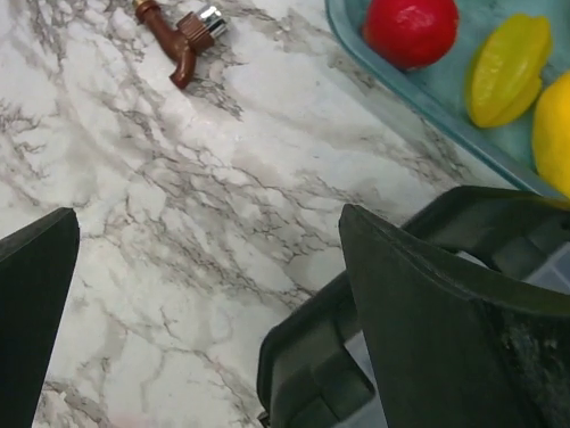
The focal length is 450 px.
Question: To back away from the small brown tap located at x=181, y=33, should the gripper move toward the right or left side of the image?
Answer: Right

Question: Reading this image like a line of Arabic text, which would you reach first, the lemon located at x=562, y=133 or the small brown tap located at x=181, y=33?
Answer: The lemon

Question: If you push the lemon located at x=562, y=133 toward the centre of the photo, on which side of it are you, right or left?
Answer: Right

